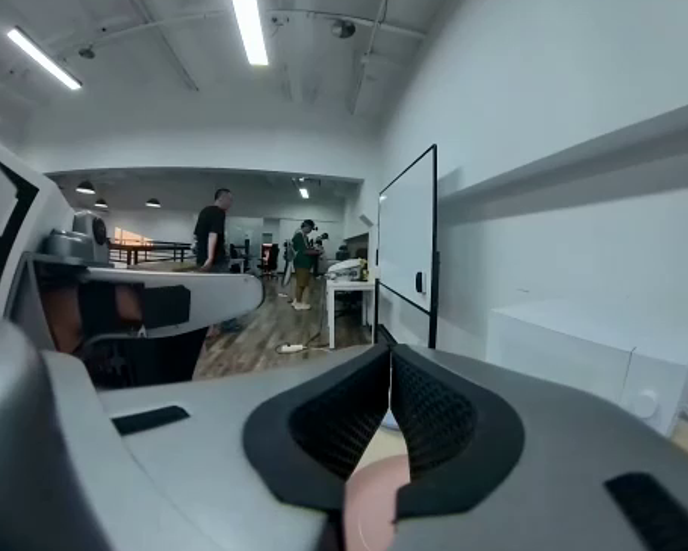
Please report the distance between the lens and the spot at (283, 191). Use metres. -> Around 5.1 m.
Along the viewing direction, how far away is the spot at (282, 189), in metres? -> Close to 5.1 m.
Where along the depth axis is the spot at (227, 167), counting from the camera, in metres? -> Depth: 2.8 m.
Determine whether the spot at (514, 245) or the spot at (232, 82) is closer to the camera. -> It looks like the spot at (514, 245) is nearer.
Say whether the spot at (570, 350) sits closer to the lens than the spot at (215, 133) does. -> yes
